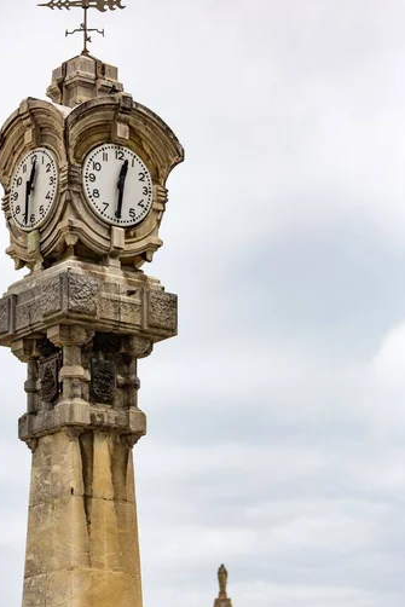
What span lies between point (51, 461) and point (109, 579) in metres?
1.67

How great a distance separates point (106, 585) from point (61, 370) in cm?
274

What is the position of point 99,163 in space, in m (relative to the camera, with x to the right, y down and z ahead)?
(-1.32, -1.79, 24.21)

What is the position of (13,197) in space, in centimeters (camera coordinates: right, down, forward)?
(-250, -140, 2509)

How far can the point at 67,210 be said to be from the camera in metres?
23.9

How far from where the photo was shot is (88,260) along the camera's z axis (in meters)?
24.3

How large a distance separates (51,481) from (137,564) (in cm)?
149

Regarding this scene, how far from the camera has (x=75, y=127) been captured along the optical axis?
23.8 meters

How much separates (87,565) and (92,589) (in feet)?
0.98

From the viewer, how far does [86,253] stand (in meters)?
24.3

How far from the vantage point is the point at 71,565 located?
23.0 metres

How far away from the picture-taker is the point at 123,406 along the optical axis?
24.1m

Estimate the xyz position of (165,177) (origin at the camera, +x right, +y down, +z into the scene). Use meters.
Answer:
(-0.49, -1.66, 24.82)

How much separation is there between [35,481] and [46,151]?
167 inches

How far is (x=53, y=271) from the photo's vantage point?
23881 millimetres

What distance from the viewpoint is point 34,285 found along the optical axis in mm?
24160

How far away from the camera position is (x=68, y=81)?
2504 centimetres

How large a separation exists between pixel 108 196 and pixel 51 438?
3.18 m
